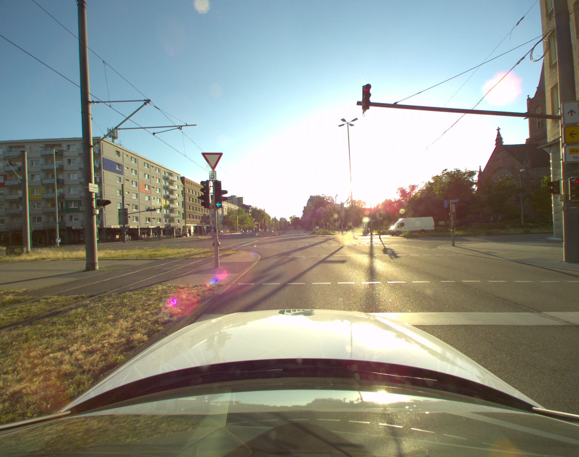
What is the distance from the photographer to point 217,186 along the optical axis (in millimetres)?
8638

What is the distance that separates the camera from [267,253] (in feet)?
43.1

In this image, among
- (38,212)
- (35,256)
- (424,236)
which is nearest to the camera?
(35,256)

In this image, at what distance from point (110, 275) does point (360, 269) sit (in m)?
9.33

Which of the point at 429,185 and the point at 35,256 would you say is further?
the point at 429,185

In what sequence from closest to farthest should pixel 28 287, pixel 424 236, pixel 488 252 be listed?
pixel 28 287 → pixel 488 252 → pixel 424 236

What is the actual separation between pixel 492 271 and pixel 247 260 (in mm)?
9438

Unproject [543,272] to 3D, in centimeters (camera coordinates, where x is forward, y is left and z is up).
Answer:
(691, -798, -144)

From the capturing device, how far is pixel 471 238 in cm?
2243

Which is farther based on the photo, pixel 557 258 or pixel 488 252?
pixel 488 252

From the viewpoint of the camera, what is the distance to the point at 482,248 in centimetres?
1393

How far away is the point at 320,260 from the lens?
32.7 ft

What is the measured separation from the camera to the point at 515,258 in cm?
989

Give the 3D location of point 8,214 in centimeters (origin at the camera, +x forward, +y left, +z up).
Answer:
(4278, 5637, 240)

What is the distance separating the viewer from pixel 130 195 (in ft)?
166

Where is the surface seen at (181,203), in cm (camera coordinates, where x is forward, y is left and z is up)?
(7332, 3786, 789)

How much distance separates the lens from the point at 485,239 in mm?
21140

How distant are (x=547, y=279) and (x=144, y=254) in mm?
17654

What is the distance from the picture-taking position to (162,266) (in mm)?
9964

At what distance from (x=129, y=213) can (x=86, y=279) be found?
44086mm

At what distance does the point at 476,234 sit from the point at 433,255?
20.1m

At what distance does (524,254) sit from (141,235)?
69.1 meters
